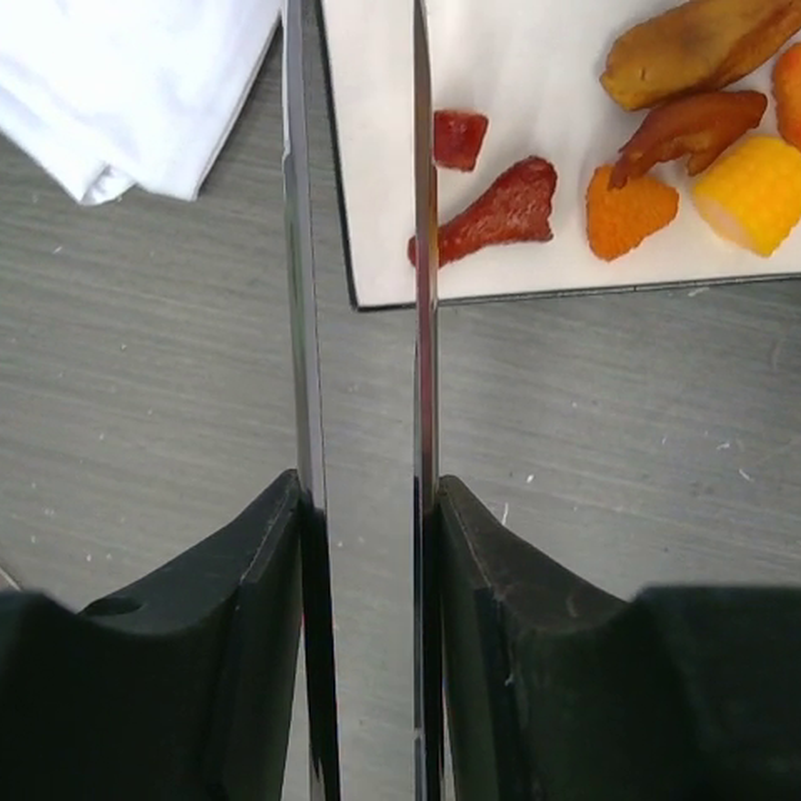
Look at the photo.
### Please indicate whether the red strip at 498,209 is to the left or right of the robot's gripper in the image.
right

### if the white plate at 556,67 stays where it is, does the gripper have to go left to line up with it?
No.

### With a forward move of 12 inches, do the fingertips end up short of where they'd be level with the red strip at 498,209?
No.

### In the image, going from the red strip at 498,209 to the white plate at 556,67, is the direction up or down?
up

